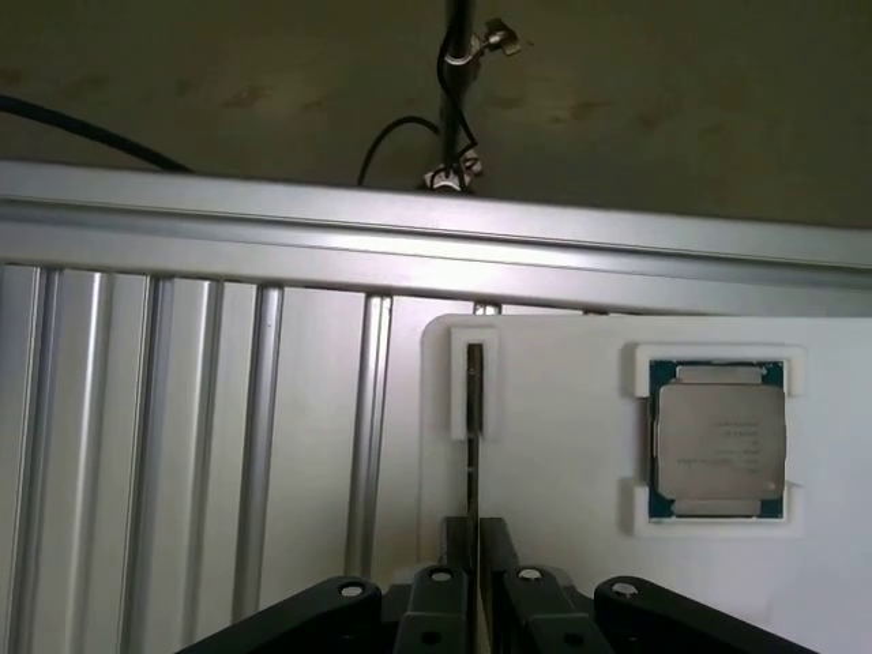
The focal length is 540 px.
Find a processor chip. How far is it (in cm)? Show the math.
Pixel: (718, 432)
Opposite edges: (716, 515), (718, 363)
Span in the image = sqrt((718 - 716)**2 + (515 - 363)**2) = 152 px
Physical span ~ 5.0 cm
Distance = focal length * physical span / span in the image = 540 * 5.0 / 152 = 17.8 cm
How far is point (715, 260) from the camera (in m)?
0.198
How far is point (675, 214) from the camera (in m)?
0.197
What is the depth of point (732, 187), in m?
1.073
